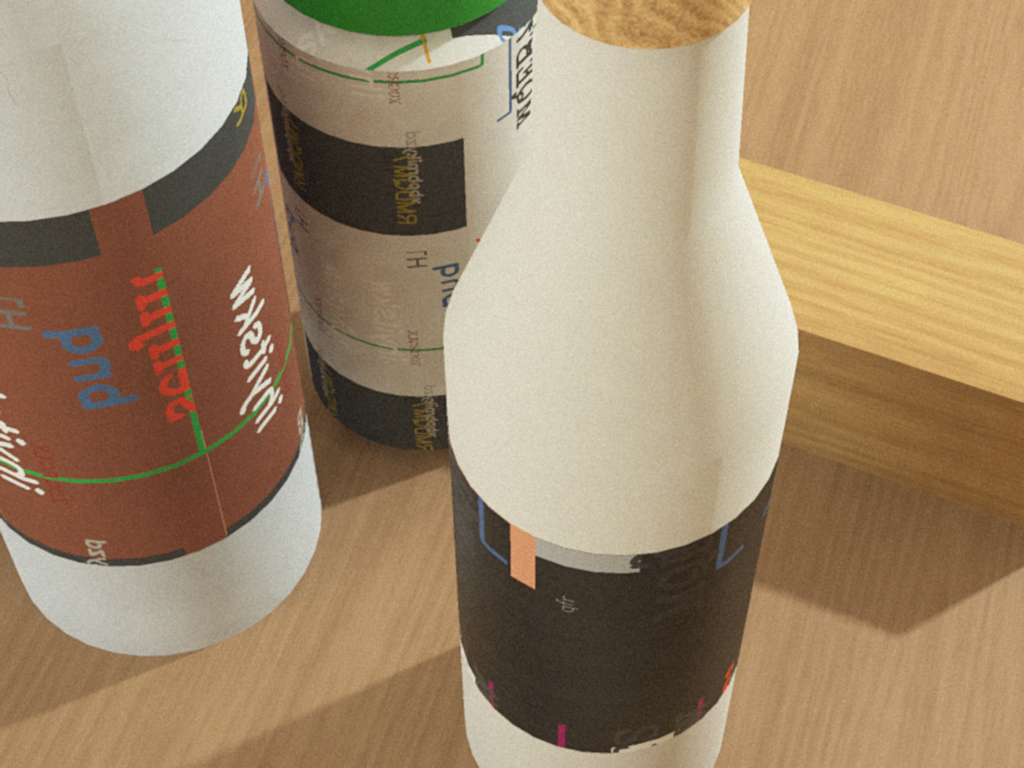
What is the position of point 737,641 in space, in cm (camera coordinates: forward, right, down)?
(35.3, 4.5, 5.2)

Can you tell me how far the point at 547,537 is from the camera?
299 mm

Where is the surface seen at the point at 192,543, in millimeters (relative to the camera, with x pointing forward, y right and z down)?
(384, -70, 35)

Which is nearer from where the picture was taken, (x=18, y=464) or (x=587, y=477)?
(x=587, y=477)

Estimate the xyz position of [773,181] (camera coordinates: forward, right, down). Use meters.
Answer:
(0.448, 0.067, -0.052)

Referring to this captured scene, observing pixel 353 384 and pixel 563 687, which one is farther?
pixel 353 384

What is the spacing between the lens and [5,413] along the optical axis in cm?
34.5

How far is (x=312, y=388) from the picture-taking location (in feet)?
1.528

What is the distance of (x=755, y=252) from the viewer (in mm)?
274

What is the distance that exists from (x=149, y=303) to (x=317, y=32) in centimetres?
6.6

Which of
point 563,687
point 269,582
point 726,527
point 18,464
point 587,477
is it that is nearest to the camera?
point 587,477

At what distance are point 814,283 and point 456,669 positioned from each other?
12.7cm

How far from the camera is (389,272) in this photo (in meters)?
0.393

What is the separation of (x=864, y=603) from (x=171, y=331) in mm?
186

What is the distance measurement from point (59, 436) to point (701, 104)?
0.540 feet

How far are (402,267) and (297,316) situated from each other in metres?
0.097

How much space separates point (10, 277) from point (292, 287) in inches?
7.09

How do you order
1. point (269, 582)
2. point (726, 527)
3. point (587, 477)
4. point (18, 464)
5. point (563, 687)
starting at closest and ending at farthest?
point (587, 477), point (726, 527), point (563, 687), point (18, 464), point (269, 582)

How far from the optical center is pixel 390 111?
35.4 centimetres

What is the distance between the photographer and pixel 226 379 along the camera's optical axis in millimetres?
354

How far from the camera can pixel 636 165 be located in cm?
24.6

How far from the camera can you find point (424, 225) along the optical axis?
38.0 centimetres

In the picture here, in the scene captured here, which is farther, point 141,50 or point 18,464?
point 18,464
